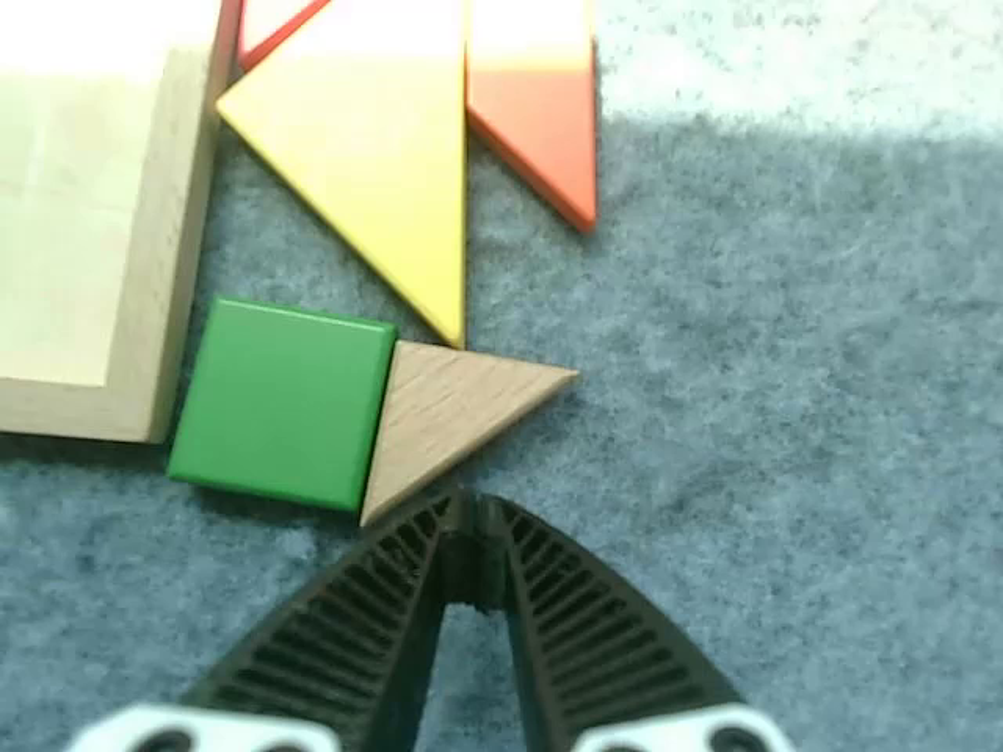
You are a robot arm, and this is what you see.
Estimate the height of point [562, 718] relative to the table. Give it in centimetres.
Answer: 5.4 cm
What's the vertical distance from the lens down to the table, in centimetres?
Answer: 13.7 cm
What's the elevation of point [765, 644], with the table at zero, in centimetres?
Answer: 0.0 cm
